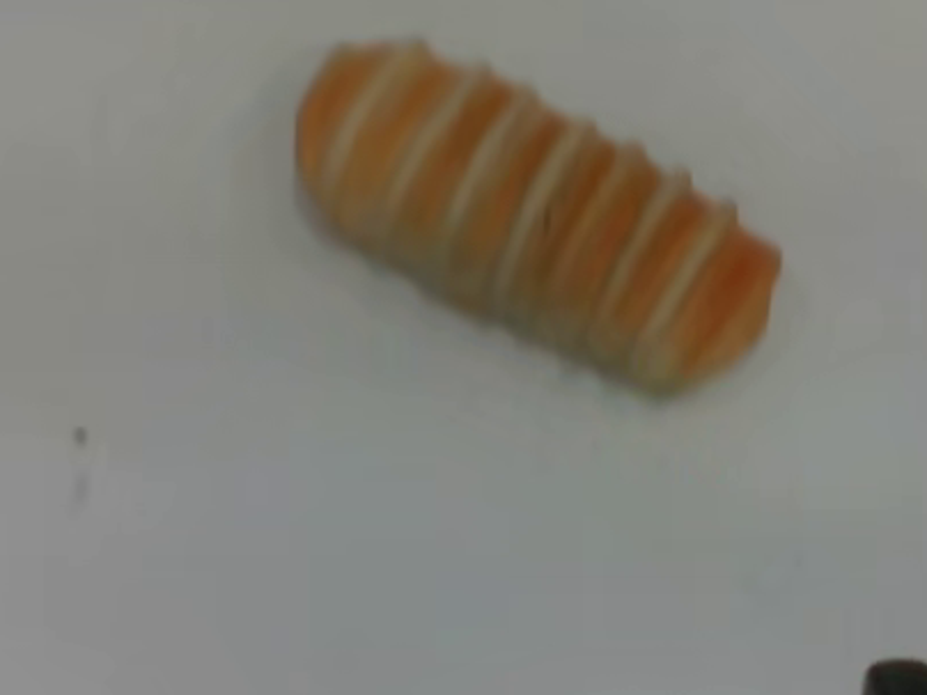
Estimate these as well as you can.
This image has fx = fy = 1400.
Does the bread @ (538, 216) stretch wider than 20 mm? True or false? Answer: true
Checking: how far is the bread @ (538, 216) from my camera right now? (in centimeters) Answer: 35.6 cm
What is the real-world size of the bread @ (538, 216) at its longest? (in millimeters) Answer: 134 mm
